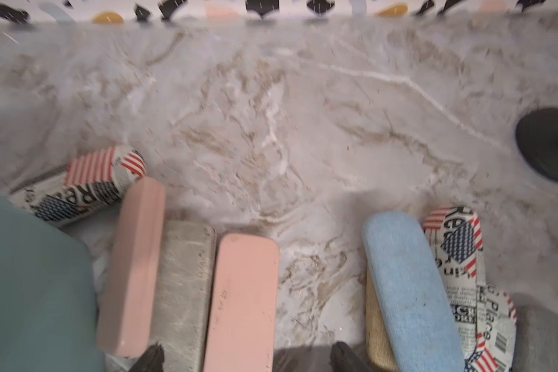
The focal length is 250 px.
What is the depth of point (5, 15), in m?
0.385
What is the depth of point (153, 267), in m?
0.243
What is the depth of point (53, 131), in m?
0.334
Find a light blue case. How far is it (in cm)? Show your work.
Position in the image: (415, 307)
Edge pixels: (381, 310), (445, 291)
Size in the image = sqrt((445 - 381)^2 + (310 - 291)^2) = 67 px
True size: about 6.1 cm
Depth = focal length * true size / size in the image = 250 * 6.1 / 67 = 22.8 cm
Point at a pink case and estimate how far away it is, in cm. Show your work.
Position in the image: (241, 325)
Edge pixels: (210, 319), (274, 326)
Size in the image = sqrt((274 - 210)^2 + (326 - 319)^2) = 64 px
True size: about 6.7 cm
Depth = focal length * true size / size in the image = 250 * 6.7 / 64 = 26.2 cm
